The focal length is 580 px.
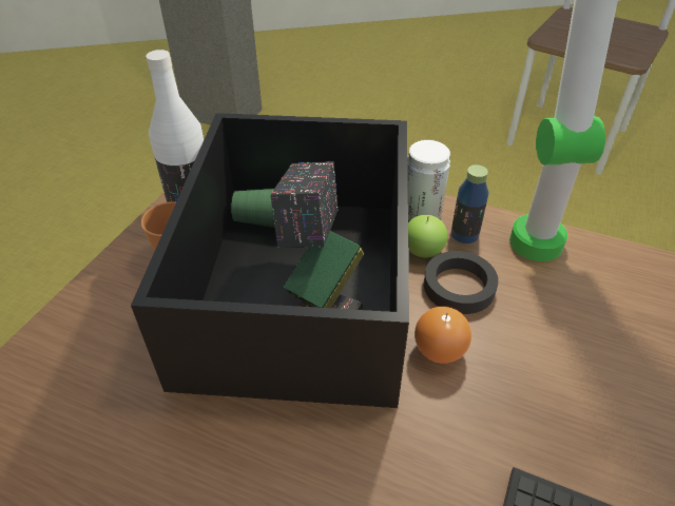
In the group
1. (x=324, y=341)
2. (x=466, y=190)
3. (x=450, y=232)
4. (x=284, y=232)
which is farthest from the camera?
(x=450, y=232)

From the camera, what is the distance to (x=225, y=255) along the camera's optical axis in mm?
918

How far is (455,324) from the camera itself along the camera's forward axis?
73.6cm

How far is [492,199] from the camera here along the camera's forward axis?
223.1 cm

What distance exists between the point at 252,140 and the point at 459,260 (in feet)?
1.24

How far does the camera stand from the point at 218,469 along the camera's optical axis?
0.67m

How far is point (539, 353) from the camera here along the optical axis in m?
0.78

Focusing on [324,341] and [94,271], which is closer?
[324,341]

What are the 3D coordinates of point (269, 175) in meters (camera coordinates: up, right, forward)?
(0.130, -0.114, 0.971)

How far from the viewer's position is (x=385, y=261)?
907mm

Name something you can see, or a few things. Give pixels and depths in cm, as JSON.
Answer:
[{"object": "sponge", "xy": [324, 271], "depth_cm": 78.8}, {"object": "box", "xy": [305, 205], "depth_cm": 73.3}, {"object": "jar", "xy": [427, 178], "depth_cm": 90.1}]

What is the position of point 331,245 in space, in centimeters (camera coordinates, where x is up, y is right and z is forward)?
(1.1, -0.8, 80.1)

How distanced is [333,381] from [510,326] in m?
0.28

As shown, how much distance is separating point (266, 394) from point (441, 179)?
429 mm

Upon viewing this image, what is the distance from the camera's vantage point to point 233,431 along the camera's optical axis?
0.70 m

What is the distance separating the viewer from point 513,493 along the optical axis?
633mm

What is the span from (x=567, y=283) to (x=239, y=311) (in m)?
0.52

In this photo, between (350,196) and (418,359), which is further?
(350,196)
